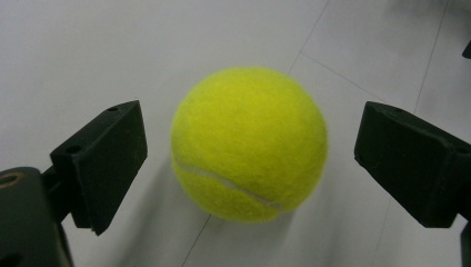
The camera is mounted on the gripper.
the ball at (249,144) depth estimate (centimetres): 7.6
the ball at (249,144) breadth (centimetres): 6.0
